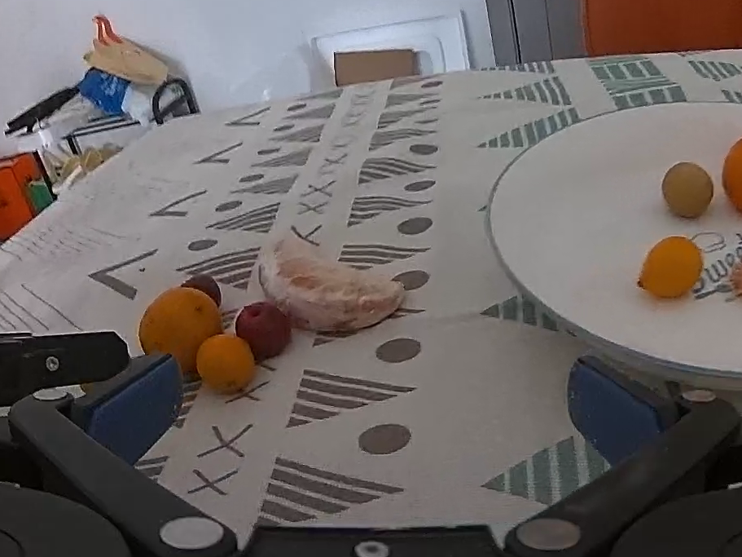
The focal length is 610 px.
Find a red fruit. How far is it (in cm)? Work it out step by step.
Pixel: (262, 324)
Opposite edges: (247, 306), (281, 350)
Size in pixels = sqrt((281 - 247)^2 + (350 - 306)^2) = 56 px
Real size: about 2.5 cm
Depth = focal length * real size / size in pixels = 610 * 2.5 / 56 = 27.2 cm
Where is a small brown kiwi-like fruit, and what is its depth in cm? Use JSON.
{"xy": [687, 187], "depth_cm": 26.1}
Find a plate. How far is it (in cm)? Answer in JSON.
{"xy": [574, 217], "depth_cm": 27.1}
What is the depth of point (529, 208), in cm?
26.1
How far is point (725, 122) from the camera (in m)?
0.29
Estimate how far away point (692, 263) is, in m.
0.21
